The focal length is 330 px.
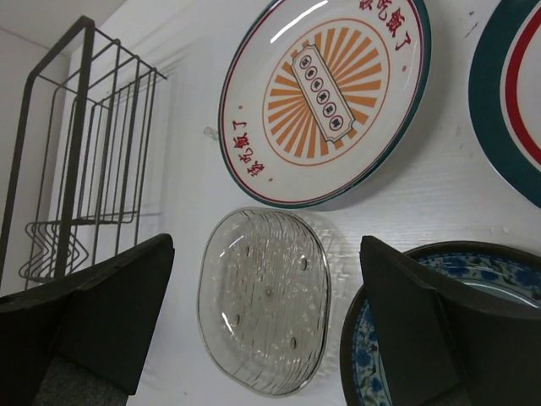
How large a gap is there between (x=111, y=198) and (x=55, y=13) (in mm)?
422

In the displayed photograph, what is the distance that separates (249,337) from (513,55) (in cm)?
27.6

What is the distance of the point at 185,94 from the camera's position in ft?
1.37

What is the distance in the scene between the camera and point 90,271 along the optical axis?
0.10m

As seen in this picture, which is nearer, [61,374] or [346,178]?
[61,374]

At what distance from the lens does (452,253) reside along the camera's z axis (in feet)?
0.61

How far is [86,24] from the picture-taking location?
0.35 m

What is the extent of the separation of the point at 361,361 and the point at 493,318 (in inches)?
6.97

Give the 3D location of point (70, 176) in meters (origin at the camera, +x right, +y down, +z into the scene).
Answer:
(-0.206, -0.024, 0.326)

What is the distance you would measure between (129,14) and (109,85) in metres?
0.13

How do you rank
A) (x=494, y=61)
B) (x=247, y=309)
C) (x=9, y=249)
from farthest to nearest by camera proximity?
1. (x=9, y=249)
2. (x=247, y=309)
3. (x=494, y=61)

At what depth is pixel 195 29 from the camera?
16.73 inches

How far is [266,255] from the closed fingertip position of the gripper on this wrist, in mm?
145

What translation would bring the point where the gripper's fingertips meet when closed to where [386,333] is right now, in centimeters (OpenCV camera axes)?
(4.2, 2.6, -3.8)

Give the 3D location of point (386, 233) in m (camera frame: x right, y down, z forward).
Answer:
(0.074, 0.022, 0.225)

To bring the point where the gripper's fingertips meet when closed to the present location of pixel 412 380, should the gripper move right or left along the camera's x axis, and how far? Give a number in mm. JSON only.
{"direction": "right", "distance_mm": 43}

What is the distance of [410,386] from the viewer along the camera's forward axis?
9.2 centimetres

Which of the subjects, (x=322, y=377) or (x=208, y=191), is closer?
(x=322, y=377)

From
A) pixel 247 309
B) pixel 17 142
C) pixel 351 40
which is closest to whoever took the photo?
pixel 351 40

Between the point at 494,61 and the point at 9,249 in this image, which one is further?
the point at 9,249

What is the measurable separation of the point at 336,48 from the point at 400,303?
0.23 m

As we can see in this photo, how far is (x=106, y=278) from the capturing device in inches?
3.66

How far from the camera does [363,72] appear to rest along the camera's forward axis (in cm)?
25.2

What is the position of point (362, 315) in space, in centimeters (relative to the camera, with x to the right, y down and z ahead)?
(5.5, 7.4, 21.5)

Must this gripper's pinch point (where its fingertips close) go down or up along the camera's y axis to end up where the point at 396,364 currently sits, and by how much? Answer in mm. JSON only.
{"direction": "down", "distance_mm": 32}

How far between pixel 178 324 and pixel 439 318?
0.34 meters

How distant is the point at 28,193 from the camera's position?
2.307 ft
